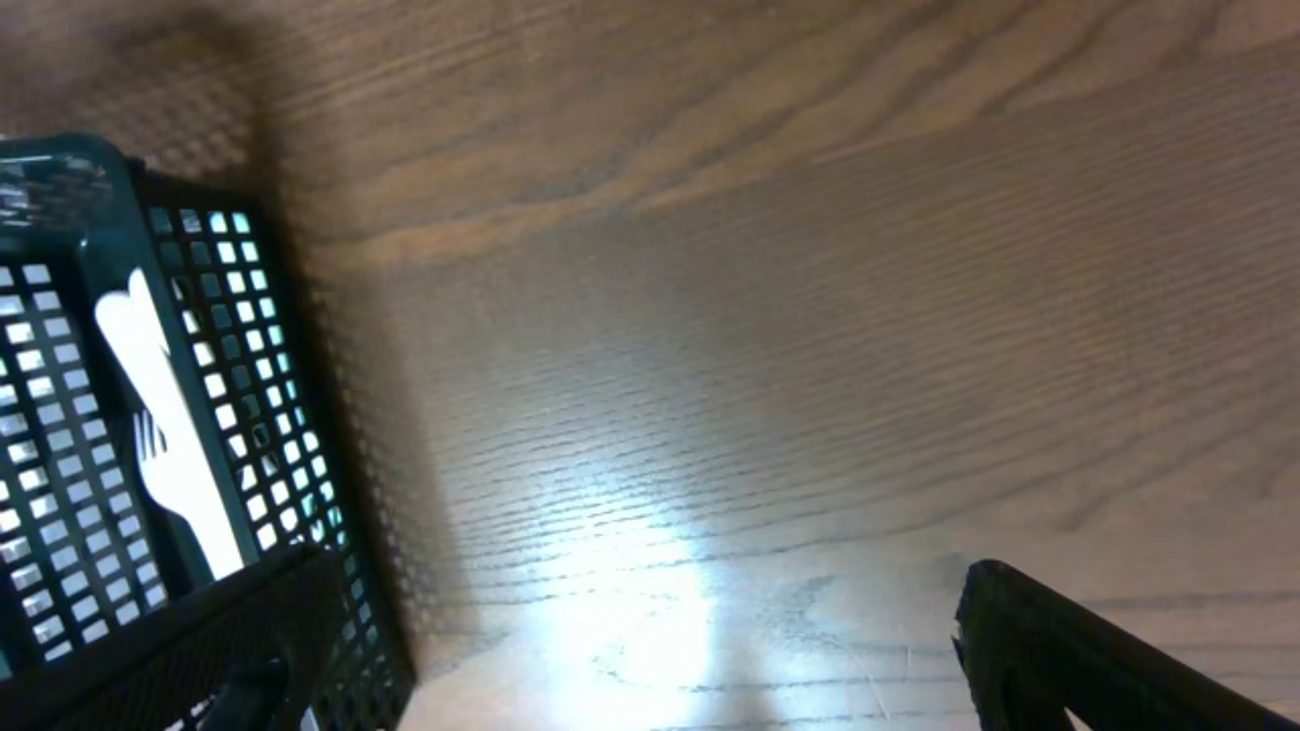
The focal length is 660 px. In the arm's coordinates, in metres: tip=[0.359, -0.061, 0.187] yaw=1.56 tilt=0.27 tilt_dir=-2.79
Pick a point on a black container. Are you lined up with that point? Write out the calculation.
Black container: at (78, 185)
Where the gripper would land: (690, 365)
Error right in the image ≈ -0.228 m
Error up in the image ≈ 0.073 m
Image right, in the arm's axes = (cos(yaw), sin(yaw)) = (cos(1.56), sin(1.56)) = (0.011, 1.000)
Image up, in the arm's axes = (-sin(yaw), cos(yaw)) = (-1.000, 0.011)
Move = error right · image right + error up · image up = -0.228 · (0.011, 1.000) + 0.073 · (-1.000, 0.011) = (-0.076, -0.227) m
Goal = tip + move = (0.359, -0.061) + (-0.076, -0.227) = (0.283, -0.288) m
Length of the move = √((-0.076)² + (-0.227)²) = 0.239 m
Lined up (within 0.02 m)? 0.239 ≥ 0.02, so no
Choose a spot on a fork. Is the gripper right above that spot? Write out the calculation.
Fork: at (165, 459)
Where the gripper would land: (690, 365)
Error right in the image ≈ -0.252 m
Error up in the image ≈ -0.052 m
Image right, in the arm's axes = (cos(yaw), sin(yaw)) = (cos(1.56), sin(1.56)) = (0.011, 1.000)
Image up, in the arm's axes = (-sin(yaw), cos(yaw)) = (-1.000, 0.011)
Move = error right · image right + error up · image up = -0.252 · (0.011, 1.000) + (-0.052) · (-1.000, 0.011) = (0.049, -0.253) m
Goal = tip + move = (0.359, -0.061) + (0.049, -0.253) = (0.408, -0.314) m
Length of the move = √(0.049² + (-0.253)²) = 0.258 m
Lined up (within 0.02 m)? 0.258 ≥ 0.02, so no
